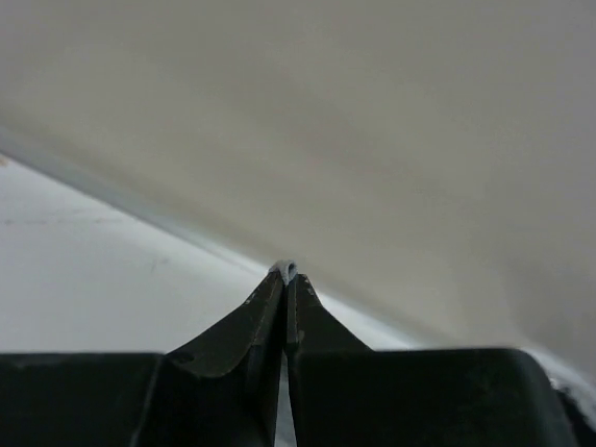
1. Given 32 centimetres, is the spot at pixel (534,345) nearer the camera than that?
No.
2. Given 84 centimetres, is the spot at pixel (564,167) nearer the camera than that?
Yes.
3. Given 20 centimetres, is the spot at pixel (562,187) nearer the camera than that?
No.
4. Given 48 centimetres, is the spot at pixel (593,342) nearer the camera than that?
No.
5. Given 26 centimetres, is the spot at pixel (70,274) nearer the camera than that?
No.
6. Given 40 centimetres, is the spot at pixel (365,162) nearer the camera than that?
No.
